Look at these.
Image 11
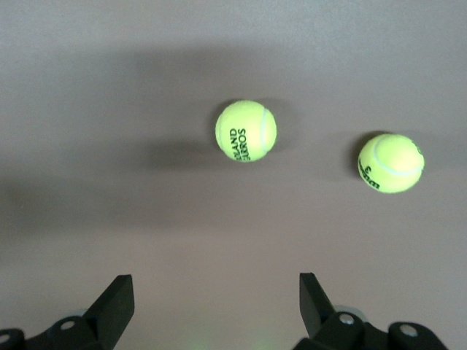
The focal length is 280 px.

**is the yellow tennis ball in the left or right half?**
Right

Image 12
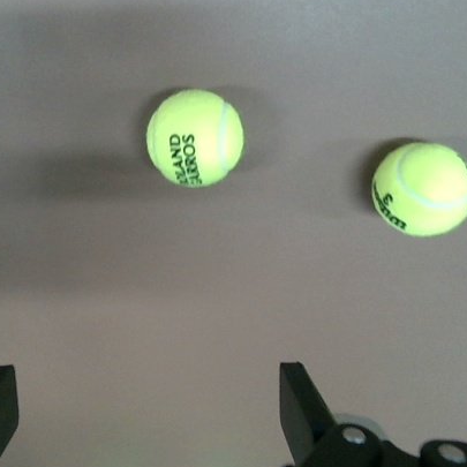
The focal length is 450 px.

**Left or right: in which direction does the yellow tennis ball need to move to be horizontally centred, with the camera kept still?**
Left

